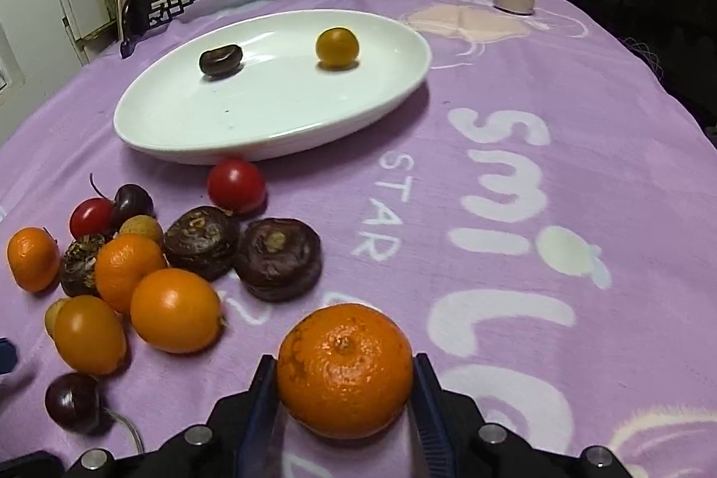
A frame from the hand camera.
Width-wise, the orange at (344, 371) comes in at 0.041 m.
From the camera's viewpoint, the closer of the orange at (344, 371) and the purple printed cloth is the orange.
